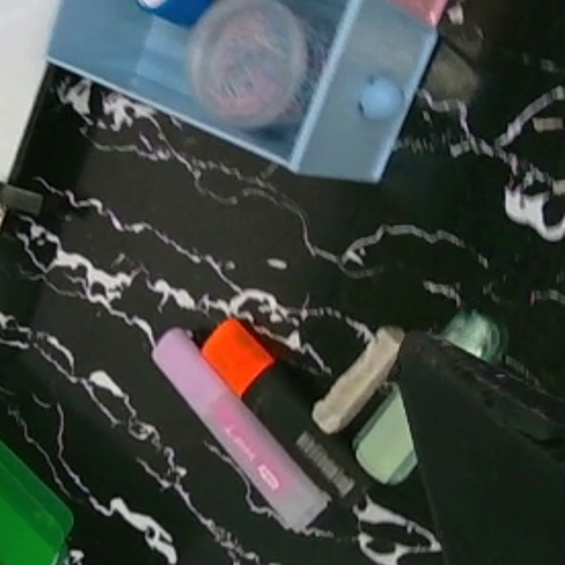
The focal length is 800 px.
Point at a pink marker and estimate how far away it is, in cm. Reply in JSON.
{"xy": [258, 455], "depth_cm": 39.0}
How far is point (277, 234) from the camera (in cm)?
41.0
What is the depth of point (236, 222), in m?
0.426
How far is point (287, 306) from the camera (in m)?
0.404
